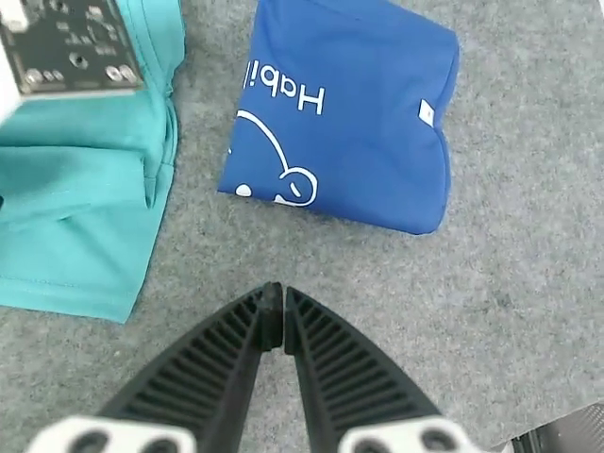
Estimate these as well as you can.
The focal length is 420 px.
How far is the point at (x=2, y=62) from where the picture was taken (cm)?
about 12.2 cm
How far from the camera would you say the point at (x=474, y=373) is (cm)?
about 32.5 cm
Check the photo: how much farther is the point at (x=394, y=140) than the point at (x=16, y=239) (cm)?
about 5.1 cm
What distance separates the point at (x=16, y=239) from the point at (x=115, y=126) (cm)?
about 8.6 cm
